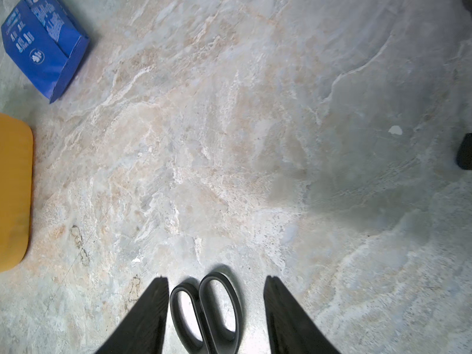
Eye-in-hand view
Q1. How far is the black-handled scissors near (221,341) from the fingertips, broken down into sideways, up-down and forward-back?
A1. 0.008 m to the right, 0.118 m down and 0.036 m forward to get there.

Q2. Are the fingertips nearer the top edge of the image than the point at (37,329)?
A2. Yes.

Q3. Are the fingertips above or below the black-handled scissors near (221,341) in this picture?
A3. The fingertips appear above the black-handled scissors near (221,341) in the picture.

